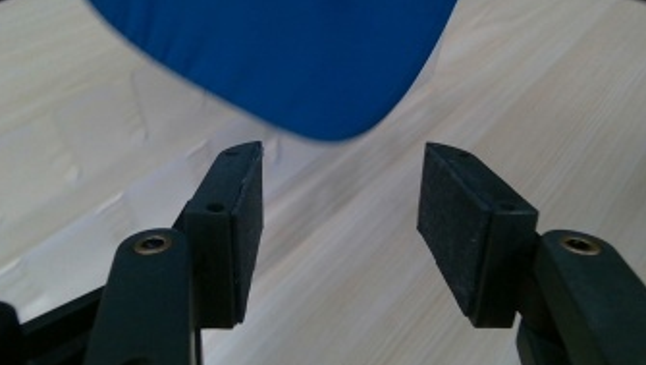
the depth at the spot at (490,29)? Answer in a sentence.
I'd estimate 348 mm.
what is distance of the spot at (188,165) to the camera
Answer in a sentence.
The depth is 170 mm.
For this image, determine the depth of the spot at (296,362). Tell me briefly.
Estimated at 185 mm.
